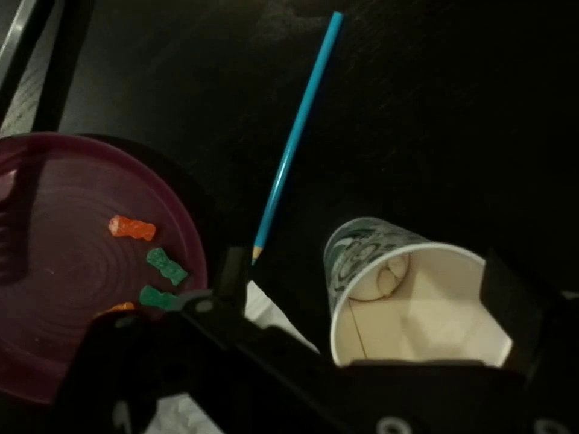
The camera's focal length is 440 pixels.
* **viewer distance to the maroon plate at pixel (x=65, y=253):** 12 inches
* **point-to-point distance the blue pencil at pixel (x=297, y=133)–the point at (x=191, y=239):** 4 inches
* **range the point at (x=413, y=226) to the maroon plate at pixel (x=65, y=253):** 10 inches
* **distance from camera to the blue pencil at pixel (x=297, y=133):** 12 inches
